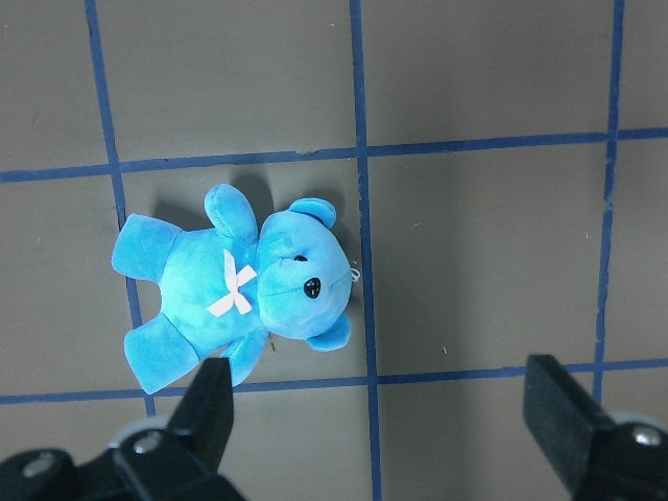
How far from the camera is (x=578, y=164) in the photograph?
0.470 m

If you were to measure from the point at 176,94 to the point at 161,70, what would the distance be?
2.6 cm

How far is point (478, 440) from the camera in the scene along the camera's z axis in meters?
0.507

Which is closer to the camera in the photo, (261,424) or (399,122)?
(399,122)

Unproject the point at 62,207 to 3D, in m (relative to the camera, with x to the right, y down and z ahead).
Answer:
(-0.269, -0.044, 0.473)

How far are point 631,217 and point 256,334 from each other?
38.3 centimetres

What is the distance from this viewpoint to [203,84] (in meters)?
0.457

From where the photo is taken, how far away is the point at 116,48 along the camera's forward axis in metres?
0.452

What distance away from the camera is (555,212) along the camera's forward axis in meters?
0.476

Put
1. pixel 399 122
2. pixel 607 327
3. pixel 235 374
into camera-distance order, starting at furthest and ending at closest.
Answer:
pixel 607 327 → pixel 399 122 → pixel 235 374

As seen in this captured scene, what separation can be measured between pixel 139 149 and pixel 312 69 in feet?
0.599

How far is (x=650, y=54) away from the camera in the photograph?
45.8 cm

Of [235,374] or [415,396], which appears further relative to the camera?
[415,396]

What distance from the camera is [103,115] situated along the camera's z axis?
1.511 ft

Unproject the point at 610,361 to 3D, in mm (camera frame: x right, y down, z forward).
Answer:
(281, 112, 496)

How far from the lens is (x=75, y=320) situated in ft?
1.604

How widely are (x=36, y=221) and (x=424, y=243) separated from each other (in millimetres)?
383

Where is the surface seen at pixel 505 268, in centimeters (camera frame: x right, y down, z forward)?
(16.9, 1.6, 48.3)

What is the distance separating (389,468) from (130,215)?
0.363m

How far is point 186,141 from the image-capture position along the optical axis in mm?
464

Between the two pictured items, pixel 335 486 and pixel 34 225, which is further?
pixel 335 486

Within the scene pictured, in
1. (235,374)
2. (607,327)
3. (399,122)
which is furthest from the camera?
(607,327)

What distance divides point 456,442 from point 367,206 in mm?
264
